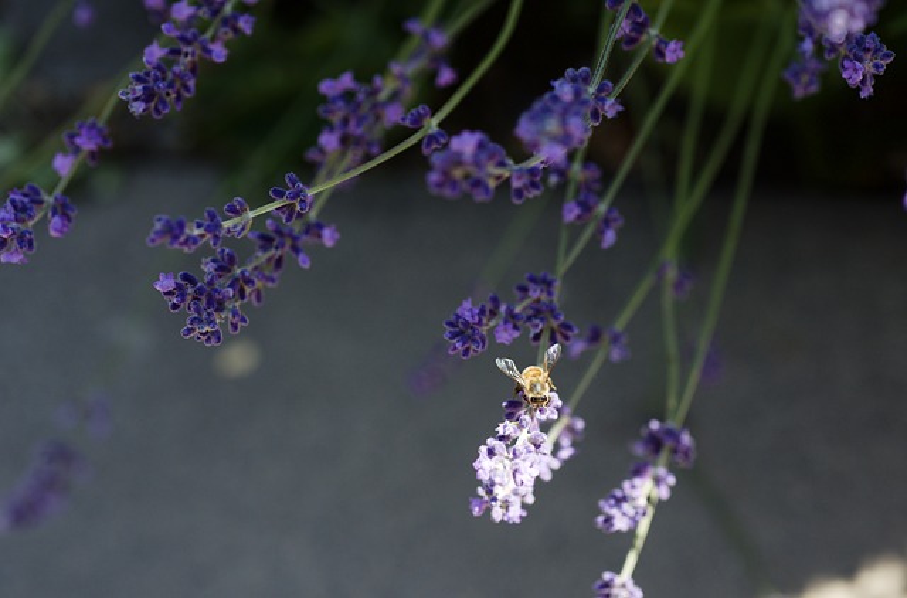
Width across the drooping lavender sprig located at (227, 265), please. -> Around 0.019 m across.
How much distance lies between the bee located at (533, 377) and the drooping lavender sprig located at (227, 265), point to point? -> About 0.058 m apart.
